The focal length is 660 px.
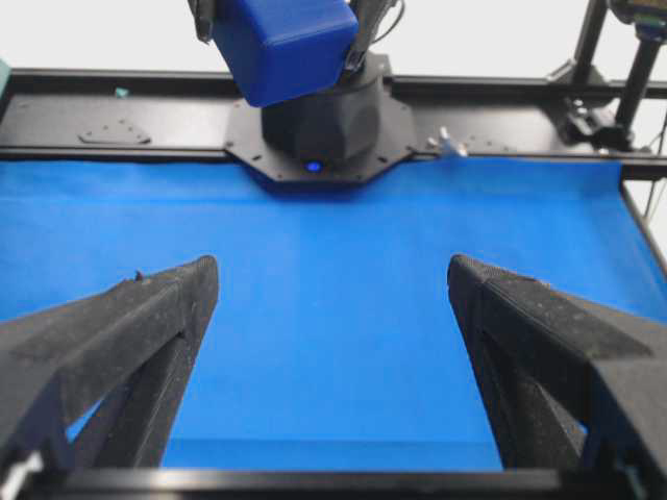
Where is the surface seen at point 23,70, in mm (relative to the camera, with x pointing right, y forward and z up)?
(-366, 809, 215)

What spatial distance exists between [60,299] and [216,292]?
16.76 inches

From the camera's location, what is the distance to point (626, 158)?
689 millimetres

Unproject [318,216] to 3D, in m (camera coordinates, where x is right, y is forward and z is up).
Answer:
(-0.004, 0.630, 0.028)

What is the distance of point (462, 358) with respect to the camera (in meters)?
0.512

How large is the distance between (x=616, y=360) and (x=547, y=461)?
0.037m

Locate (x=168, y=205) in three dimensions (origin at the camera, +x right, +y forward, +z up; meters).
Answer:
(-0.148, 0.638, 0.038)

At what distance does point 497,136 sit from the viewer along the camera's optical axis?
0.741m

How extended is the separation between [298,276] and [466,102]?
0.355m

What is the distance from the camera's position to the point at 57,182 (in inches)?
25.83

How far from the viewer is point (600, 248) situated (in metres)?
0.605

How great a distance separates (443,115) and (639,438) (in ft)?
2.367

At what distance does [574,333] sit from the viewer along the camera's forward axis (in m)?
0.103

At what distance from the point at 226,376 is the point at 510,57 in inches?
24.27

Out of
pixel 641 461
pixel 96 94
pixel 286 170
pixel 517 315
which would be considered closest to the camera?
pixel 641 461

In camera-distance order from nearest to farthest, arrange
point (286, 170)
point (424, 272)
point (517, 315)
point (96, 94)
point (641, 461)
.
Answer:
point (641, 461)
point (517, 315)
point (424, 272)
point (286, 170)
point (96, 94)

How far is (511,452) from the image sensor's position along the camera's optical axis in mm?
125

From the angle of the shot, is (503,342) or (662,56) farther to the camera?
(662,56)

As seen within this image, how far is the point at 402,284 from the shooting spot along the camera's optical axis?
22.36 inches

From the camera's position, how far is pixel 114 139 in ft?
2.369

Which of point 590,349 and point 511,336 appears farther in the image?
point 511,336

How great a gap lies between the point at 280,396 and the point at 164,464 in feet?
0.307
